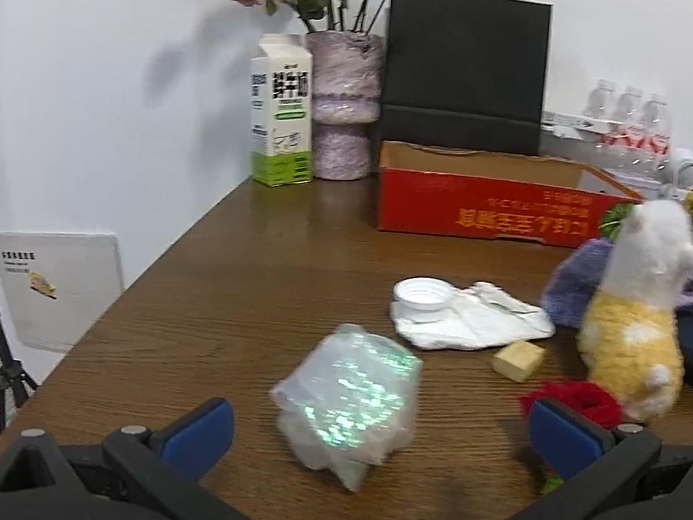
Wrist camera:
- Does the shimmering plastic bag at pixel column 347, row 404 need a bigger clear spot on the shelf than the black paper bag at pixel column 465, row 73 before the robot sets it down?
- No
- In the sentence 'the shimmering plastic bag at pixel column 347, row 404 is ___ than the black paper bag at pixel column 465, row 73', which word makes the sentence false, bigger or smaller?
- Bigger
